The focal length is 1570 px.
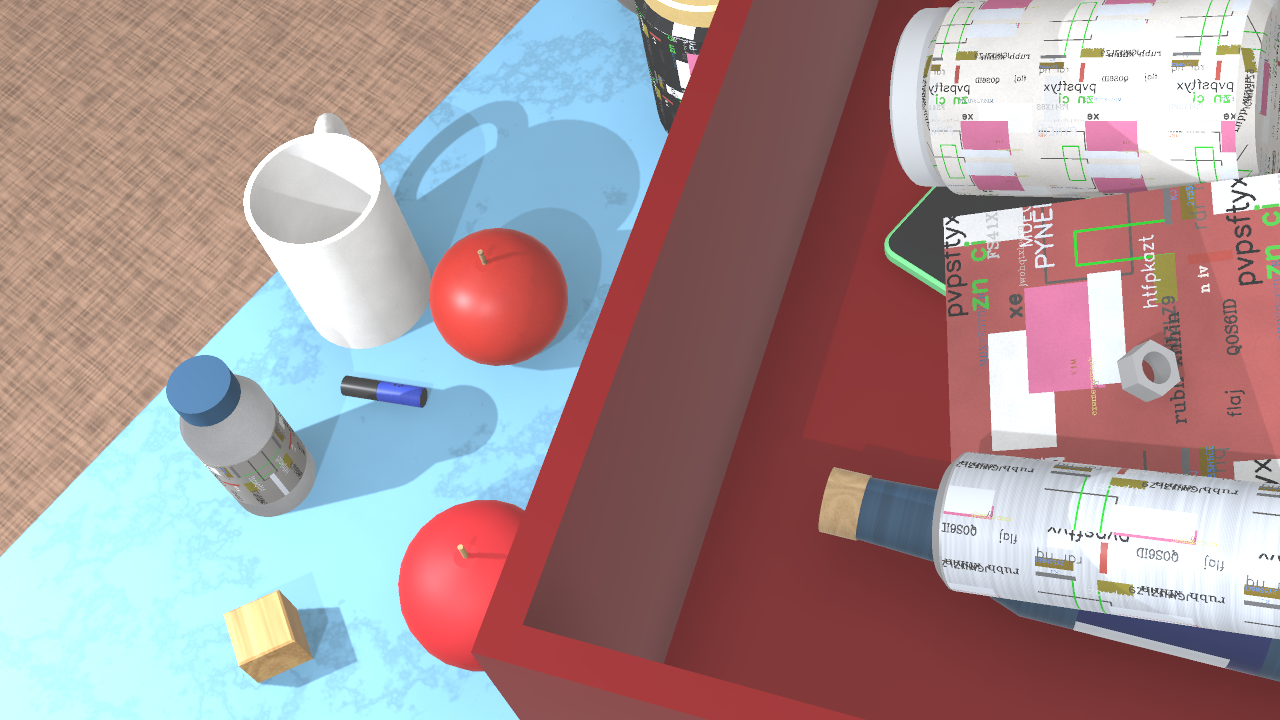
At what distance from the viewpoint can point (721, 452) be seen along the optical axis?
2.421 ft

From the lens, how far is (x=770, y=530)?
73.9cm

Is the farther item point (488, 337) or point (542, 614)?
point (488, 337)

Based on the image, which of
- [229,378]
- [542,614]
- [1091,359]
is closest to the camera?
[542,614]

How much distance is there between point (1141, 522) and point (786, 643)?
21.2cm

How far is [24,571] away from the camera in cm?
78.8

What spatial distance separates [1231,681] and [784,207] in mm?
293

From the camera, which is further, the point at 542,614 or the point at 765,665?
the point at 765,665

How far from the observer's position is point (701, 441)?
0.69 metres

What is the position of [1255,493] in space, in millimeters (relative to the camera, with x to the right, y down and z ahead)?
(211, 46, 537)

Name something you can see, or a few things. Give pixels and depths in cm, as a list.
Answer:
- bottle [240, 436]: 71.9 cm
- jar [1087, 95]: 62.7 cm

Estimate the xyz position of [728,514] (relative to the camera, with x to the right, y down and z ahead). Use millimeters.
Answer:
(42, 73, 746)

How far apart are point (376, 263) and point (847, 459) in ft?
0.81

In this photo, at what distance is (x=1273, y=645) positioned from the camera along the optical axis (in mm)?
634

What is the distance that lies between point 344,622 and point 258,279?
3.849 feet

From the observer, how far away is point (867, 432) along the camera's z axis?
0.76 metres

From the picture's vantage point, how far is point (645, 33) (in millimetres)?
788

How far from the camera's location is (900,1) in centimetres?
88.2
